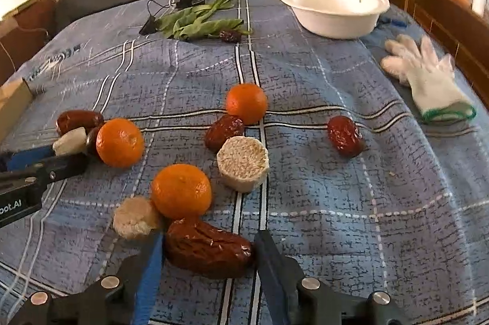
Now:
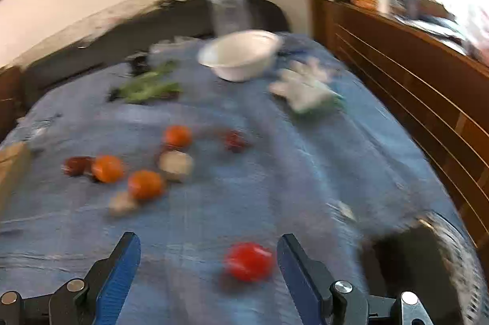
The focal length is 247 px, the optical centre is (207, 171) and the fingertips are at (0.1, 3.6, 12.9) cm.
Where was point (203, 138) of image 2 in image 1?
[286, 112]
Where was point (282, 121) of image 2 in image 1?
[410, 118]
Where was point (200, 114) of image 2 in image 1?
[279, 71]
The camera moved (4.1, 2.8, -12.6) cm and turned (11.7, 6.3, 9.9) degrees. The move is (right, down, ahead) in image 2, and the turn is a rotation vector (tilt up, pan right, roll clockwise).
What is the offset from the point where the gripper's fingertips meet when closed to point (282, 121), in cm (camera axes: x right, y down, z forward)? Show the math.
Same point in image 1: (410, 118)
Lens distortion: too large to triangulate
Depth ≈ 28.6 cm
Right of the camera ≈ 9.1 cm
Down from the camera ≈ -6.1 cm
Offset = (right, down, depth) - fingertips = (9.1, -6.1, 28.6) - (0.1, 3.6, 12.9) = (9.0, -9.7, 15.7) cm
Between the fingers? no
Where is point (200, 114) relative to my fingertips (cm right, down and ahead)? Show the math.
Same point in image 1: (279, 71)
Lens distortion: too large to triangulate
Depth ≈ 34.6 cm
Right of the camera = (x - centre x) · depth / focal length = (200 - 207) · 34.6 / 247 = -1.0 cm
Down from the camera = (y - centre y) · depth / focal length = (114 - 171) · 34.6 / 247 = -8.0 cm
Offset = (right, down, depth) - fingertips = (-1.0, -8.0, 34.6) - (0.1, 3.6, 12.9) = (-1.1, -11.6, 21.7) cm
Between the fingers? no
